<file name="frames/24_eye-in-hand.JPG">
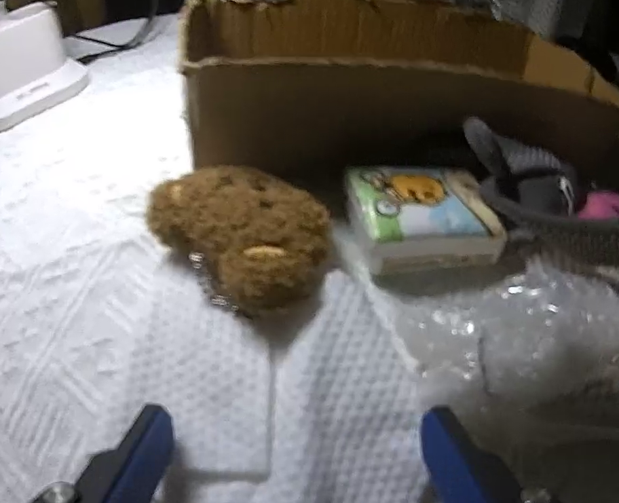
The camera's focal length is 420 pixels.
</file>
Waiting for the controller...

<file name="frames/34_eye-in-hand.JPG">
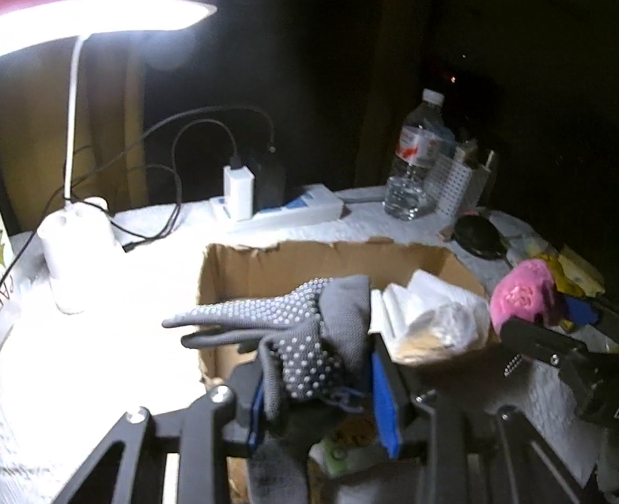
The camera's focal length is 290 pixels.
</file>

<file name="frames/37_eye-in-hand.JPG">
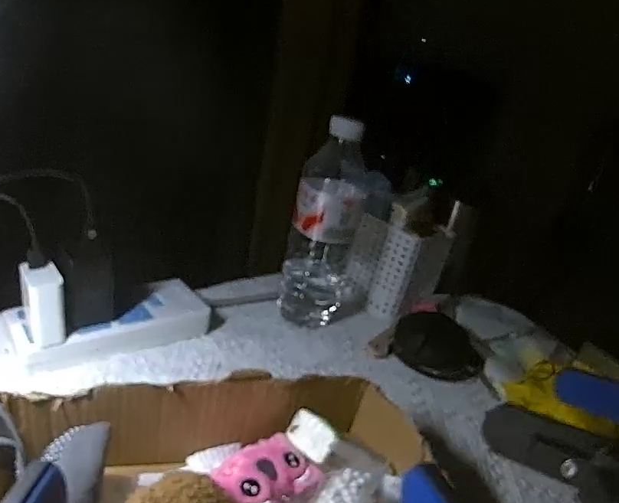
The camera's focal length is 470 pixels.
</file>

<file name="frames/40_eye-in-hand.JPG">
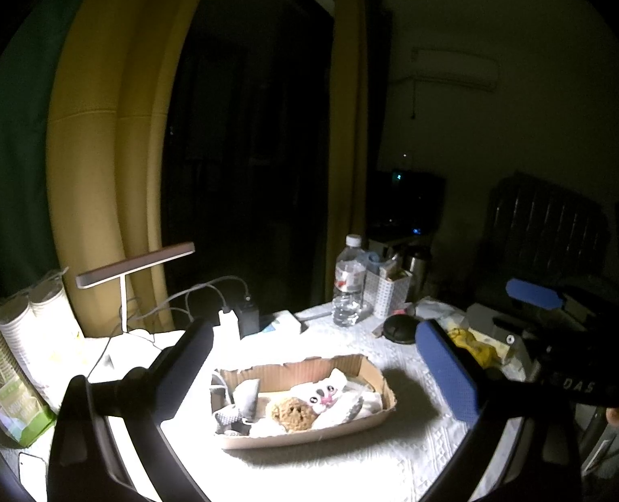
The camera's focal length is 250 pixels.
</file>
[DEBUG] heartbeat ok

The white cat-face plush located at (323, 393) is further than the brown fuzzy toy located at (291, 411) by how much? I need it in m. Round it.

The white cat-face plush located at (323, 393) sits 0.05 m further back.

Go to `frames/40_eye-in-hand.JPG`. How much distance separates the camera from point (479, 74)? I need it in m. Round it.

Approximately 1.14 m.

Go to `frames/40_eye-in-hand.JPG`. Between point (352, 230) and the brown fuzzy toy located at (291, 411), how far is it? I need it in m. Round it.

Straight line: 1.03 m.

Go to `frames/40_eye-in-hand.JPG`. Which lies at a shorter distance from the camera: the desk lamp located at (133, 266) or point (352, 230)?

That would be the desk lamp located at (133, 266).

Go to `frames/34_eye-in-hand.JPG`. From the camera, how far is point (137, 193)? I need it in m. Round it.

Roughly 0.47 m from the viewpoint.

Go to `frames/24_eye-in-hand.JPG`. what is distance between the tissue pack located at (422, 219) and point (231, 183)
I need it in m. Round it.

I'd say 0.08 m.

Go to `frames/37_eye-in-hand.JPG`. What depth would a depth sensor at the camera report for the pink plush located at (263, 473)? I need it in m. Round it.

I'd estimate 0.25 m.

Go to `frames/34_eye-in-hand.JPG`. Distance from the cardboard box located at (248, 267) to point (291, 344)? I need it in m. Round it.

Looks like 0.17 m.

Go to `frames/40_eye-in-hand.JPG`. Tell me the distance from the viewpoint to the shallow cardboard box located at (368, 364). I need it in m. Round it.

Depth: 0.39 m.

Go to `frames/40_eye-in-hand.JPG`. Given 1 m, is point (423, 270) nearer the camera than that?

yes

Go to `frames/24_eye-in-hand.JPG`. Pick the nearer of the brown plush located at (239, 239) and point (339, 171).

The brown plush located at (239, 239) is closer.

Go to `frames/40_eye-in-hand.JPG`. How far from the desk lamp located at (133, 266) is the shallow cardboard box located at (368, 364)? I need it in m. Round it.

Straight line: 0.38 m.

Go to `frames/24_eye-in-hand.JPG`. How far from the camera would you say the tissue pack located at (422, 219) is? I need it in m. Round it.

The tissue pack located at (422, 219) sits about 0.16 m away.

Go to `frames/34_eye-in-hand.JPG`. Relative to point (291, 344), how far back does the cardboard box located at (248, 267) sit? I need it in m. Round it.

It's 0.16 m farther away.

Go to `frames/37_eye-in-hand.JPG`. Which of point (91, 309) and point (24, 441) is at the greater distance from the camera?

Point (91, 309), I'd say.

